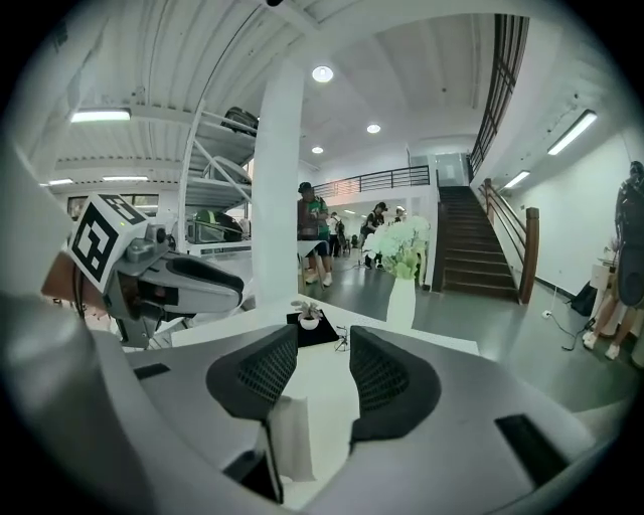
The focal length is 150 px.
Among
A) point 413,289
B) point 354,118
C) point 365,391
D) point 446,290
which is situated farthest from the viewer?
point 354,118

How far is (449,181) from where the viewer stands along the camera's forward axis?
407.8cm

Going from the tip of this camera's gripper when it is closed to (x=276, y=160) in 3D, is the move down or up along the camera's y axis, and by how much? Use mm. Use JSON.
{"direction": "up", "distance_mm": 661}

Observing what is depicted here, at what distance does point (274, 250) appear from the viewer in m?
0.96

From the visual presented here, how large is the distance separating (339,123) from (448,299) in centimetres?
607.4

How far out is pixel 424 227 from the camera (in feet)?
0.99

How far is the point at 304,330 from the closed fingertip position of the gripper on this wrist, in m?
0.42

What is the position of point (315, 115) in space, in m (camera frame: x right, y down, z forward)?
(-0.316, -4.688, 4.138)

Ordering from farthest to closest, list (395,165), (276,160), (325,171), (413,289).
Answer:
(325,171), (395,165), (276,160), (413,289)

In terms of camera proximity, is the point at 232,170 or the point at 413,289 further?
the point at 232,170

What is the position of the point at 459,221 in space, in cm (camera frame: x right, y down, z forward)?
(297.4, -67.9, 268.1)

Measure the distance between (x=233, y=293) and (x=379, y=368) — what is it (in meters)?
0.15

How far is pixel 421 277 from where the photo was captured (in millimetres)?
2240

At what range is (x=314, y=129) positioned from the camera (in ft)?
15.96

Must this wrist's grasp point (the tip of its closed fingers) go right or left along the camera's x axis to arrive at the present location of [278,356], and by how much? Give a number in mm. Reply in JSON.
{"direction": "left", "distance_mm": 21}

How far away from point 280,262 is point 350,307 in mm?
1123

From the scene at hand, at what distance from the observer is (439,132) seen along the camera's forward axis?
3753 mm

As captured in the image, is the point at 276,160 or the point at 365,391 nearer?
the point at 365,391

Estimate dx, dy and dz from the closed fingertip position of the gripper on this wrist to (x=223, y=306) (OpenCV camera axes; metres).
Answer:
(-0.101, 0.005, 0.034)

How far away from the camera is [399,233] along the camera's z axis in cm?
31.4

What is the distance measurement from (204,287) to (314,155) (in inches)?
313.23

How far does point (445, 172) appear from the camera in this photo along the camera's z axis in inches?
162.90

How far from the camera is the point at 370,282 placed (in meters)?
2.64

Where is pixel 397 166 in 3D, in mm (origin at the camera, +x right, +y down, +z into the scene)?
(2860, -3365, 5147)

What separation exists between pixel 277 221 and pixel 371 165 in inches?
250.86

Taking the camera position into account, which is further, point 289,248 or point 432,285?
point 432,285

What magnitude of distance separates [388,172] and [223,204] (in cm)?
598.3
